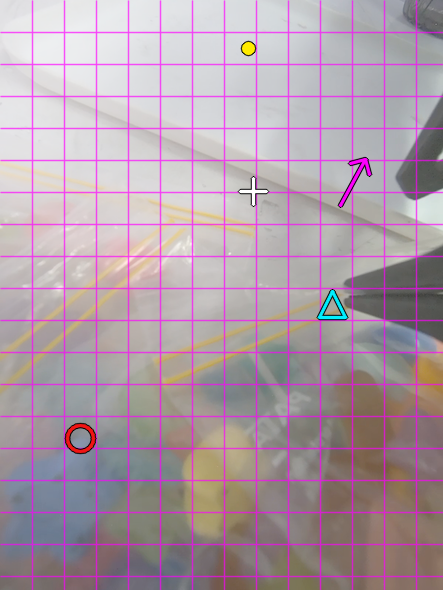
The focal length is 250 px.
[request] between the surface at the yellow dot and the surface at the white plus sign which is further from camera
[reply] The surface at the yellow dot sits farther back.
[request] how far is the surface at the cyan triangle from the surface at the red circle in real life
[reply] Straight line: 4 inches.
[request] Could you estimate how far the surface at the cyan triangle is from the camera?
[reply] About 4 inches from the camera.
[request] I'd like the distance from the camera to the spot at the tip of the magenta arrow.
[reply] 6 inches from the camera.
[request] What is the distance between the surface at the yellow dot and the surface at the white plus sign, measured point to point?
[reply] approx 6 inches
